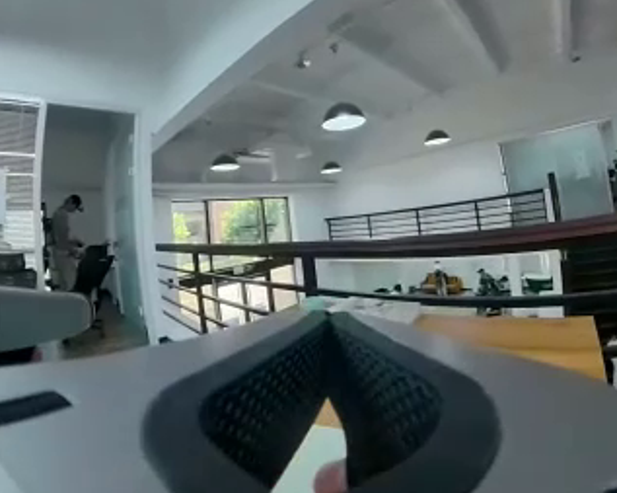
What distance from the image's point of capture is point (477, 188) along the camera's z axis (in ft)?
21.03

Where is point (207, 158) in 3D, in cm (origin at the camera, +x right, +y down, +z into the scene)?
(-222.6, -181.8, 599.3)

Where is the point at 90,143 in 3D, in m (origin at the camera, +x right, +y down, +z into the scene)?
(-3.825, -1.562, 4.248)

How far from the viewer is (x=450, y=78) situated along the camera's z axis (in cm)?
507.5

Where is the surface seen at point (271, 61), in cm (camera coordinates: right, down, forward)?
(-26.3, -118.8, 164.8)

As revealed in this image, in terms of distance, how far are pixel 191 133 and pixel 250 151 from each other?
131.9cm

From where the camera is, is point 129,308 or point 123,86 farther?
point 129,308

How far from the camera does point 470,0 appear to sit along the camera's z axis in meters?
2.75

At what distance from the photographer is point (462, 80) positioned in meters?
5.17

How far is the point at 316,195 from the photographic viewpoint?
29.120ft

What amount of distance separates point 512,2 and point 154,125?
5150 millimetres

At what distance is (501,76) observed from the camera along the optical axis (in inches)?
197.53

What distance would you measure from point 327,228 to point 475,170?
467.2cm

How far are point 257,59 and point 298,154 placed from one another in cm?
484.3

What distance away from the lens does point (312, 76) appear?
4591mm

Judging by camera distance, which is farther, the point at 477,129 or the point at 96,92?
the point at 477,129

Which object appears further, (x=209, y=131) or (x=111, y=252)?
(x=209, y=131)

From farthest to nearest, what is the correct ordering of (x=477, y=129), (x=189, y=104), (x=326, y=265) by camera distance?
1. (x=326, y=265)
2. (x=477, y=129)
3. (x=189, y=104)

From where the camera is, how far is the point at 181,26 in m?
2.30

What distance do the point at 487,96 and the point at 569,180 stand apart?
112.75 inches

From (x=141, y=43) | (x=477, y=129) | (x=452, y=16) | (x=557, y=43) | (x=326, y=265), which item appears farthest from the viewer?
(x=326, y=265)

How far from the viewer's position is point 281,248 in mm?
1604

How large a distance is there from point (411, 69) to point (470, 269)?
492.5 cm
